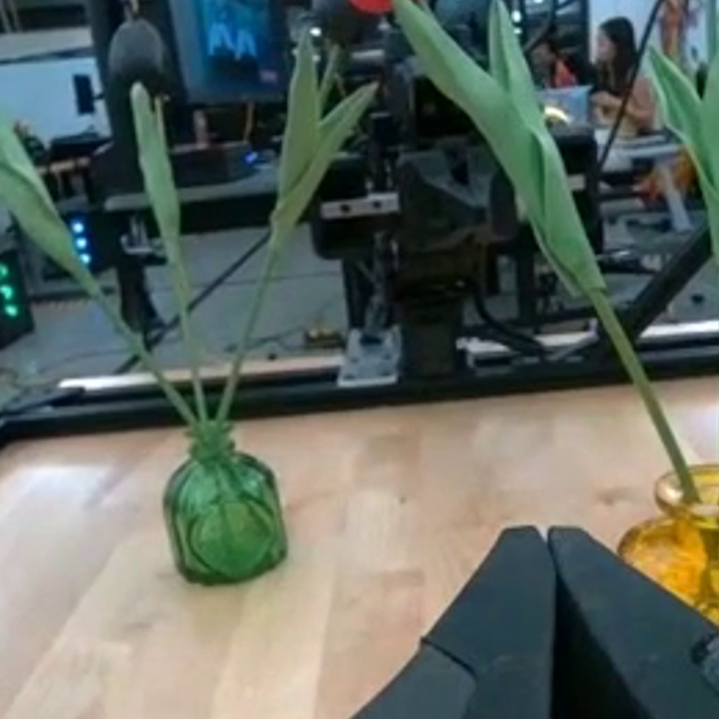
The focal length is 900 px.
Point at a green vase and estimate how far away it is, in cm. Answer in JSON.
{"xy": [219, 504], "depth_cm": 49.4}
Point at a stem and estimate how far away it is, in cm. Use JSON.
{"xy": [601, 300], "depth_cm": 31.0}
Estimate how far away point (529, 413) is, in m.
0.717
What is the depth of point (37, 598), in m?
0.502
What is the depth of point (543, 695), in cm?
6.8
